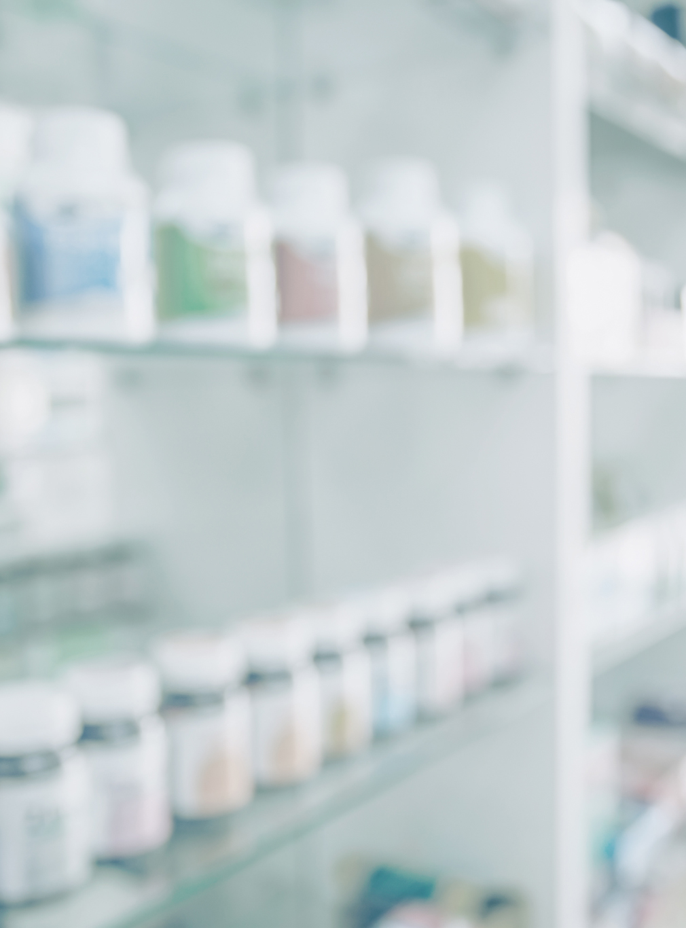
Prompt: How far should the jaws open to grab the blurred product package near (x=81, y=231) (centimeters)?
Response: Roughly 7.1 cm.

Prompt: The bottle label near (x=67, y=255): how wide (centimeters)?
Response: I'd estimate 5.4 cm.

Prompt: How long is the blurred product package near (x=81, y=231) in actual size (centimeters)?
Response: It's about 12.1 cm long.

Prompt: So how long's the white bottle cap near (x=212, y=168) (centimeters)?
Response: It's about 5.5 cm long.

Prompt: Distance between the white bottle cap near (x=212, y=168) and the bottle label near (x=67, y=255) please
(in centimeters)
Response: That's roughly 13.8 cm.

